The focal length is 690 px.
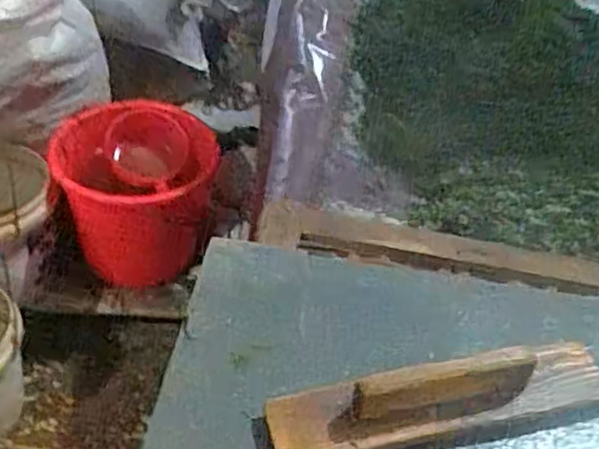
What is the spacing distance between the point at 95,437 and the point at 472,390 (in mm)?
1215

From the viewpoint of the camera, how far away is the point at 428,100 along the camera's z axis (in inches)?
41.05

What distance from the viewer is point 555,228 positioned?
81.1 centimetres

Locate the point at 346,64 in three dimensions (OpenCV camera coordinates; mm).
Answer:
(70, -239, 1033)

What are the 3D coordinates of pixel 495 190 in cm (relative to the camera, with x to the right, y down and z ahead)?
(24.5, -4.3, 87.2)

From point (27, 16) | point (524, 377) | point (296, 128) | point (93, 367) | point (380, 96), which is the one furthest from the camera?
point (93, 367)

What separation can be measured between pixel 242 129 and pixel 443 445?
54.76 inches

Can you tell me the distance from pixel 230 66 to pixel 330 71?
82.8 cm

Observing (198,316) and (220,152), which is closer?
(198,316)

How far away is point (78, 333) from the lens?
5.365 ft

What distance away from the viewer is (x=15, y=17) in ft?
4.04

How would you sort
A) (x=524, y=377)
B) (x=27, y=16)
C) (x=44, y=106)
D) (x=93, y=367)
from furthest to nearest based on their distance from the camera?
(x=93, y=367) → (x=44, y=106) → (x=27, y=16) → (x=524, y=377)

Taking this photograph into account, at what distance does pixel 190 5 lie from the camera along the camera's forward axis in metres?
1.58

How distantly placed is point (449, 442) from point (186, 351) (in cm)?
18.9

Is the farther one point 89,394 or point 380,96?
point 89,394

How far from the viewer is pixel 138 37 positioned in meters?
1.71

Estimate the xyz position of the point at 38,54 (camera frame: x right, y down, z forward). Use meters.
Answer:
(-0.517, -0.338, 1.360)

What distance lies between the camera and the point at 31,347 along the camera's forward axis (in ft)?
5.22

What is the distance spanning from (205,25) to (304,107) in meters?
0.76

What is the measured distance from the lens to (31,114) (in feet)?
4.69

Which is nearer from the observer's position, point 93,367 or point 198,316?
point 198,316

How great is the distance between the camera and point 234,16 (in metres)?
1.62

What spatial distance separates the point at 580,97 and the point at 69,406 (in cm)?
121.5
